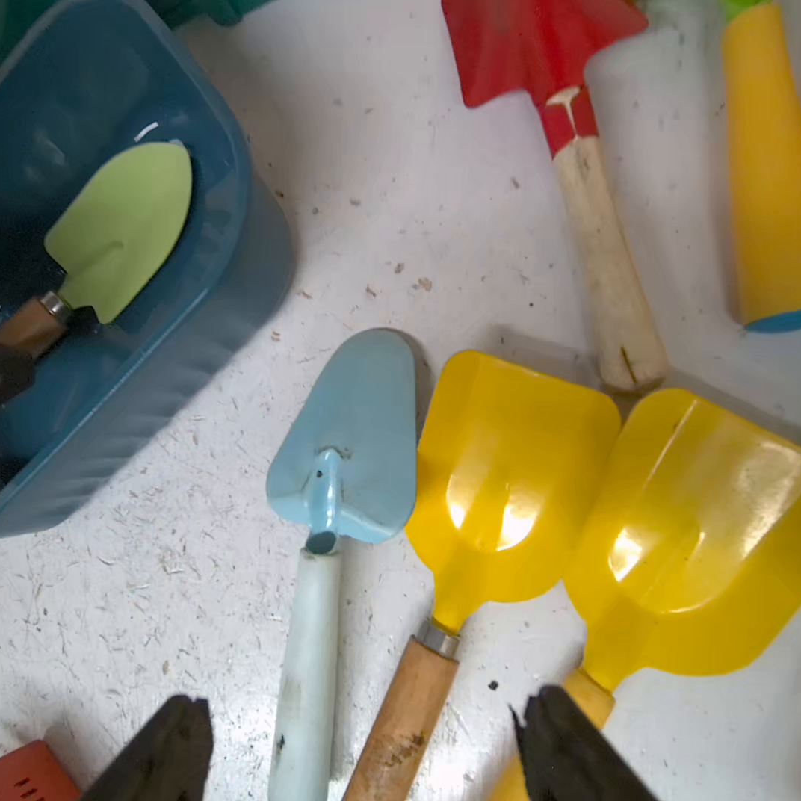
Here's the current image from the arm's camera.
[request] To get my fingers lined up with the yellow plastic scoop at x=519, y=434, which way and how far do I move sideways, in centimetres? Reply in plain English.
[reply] To be in line with the yellow plastic scoop at x=519, y=434, the fingertips should slide 6.2 centimetres to the right.
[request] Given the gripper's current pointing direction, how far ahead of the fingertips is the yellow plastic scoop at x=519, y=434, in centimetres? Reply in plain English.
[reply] The remaining forward travel before the fingers are even with the yellow plastic scoop at x=519, y=434 is 11.1 centimetres.
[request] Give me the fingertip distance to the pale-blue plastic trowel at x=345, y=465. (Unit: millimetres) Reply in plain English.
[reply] The separation between the fingertips and the pale-blue plastic trowel at x=345, y=465 measures 119 millimetres.
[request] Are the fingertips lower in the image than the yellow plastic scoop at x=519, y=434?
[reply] Yes.
